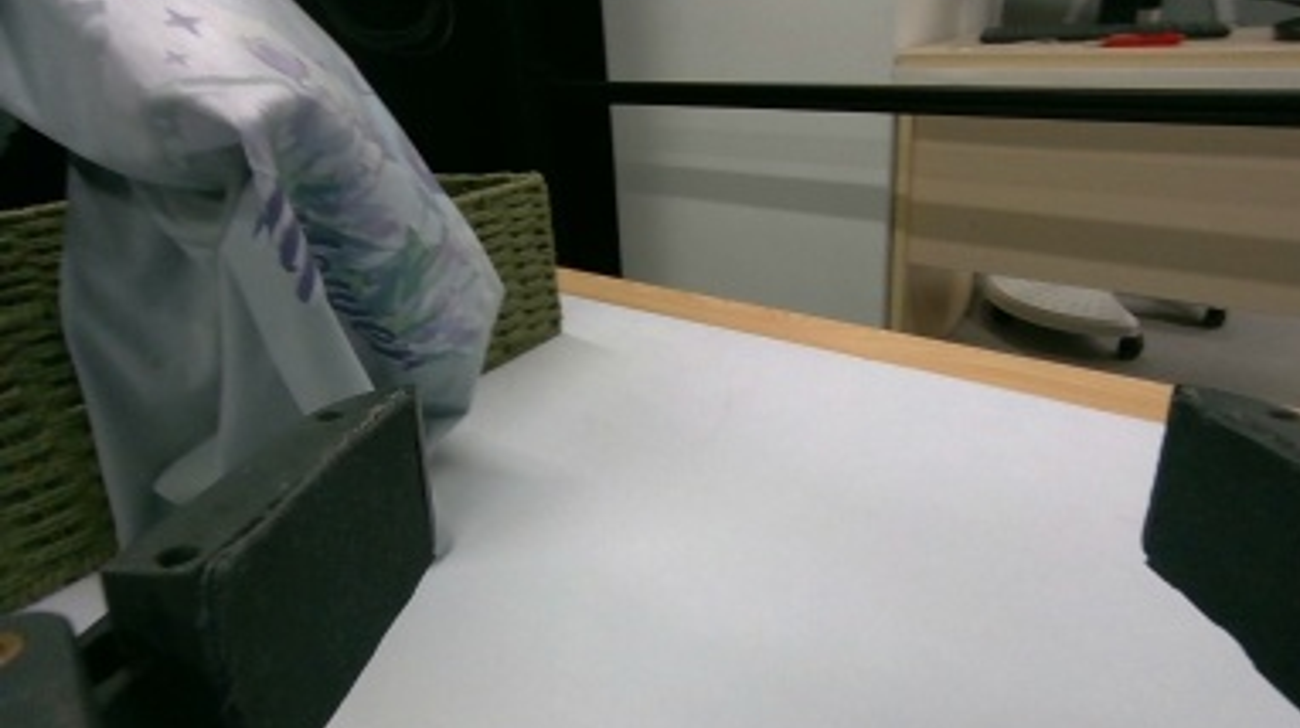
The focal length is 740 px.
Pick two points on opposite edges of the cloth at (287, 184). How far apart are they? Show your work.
Physical size ~ 14.8 cm
Edges: (65, 246), (412, 150)
Size in the image = sqrt((412 - 65)**2 + (246 - 150)**2) = 360 px
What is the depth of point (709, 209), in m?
1.768
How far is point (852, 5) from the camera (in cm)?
141.2
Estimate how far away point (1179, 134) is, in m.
1.238
